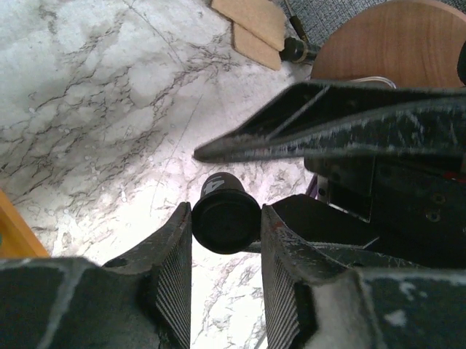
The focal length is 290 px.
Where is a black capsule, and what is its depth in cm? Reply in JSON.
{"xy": [226, 226], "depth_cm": 14.5}
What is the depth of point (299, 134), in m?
0.127
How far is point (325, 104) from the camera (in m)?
0.145
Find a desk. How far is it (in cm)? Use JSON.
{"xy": [108, 110], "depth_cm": 31.1}
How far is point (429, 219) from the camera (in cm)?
13.6
